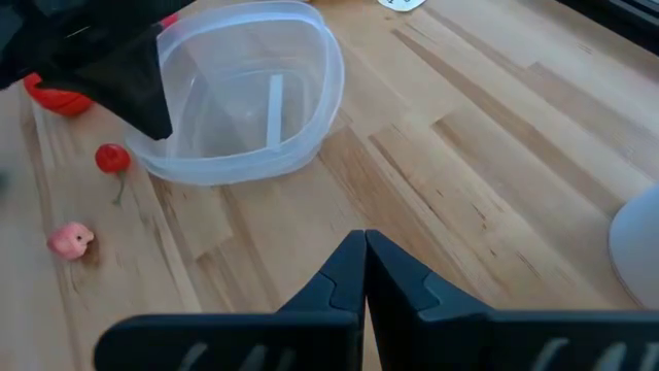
[request] Tell me if the small pink toy fruit at pixel (69, 240) is wider than 5 cm.
A: Yes
B: No
[reply] B: No
[request] How far is the small pink toy fruit at pixel (69, 240) from where the picture was taken?
A: 26 cm
B: 44 cm
C: 15 cm
D: 75 cm
[reply] A: 26 cm
